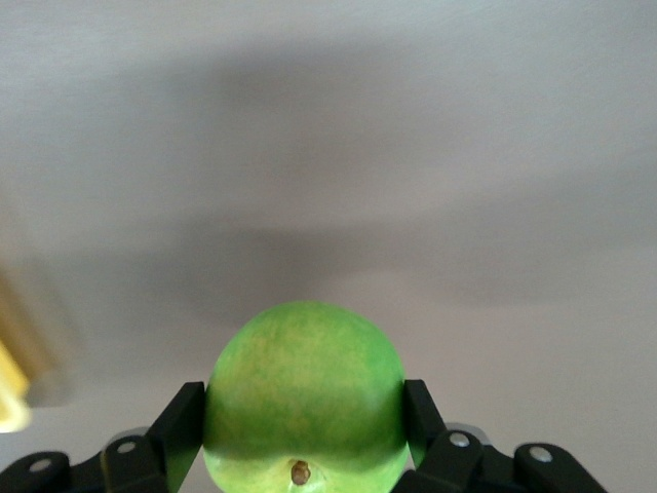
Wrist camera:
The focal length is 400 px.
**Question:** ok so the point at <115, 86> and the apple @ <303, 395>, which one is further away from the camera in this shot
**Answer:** point at <115, 86>

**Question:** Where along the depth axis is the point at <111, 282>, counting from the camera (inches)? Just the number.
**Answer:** 12

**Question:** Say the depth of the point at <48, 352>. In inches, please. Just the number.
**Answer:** 14

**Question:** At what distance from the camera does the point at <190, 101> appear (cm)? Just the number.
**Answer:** 23

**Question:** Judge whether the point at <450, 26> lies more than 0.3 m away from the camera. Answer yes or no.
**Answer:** no

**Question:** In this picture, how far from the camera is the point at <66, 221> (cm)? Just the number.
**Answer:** 28

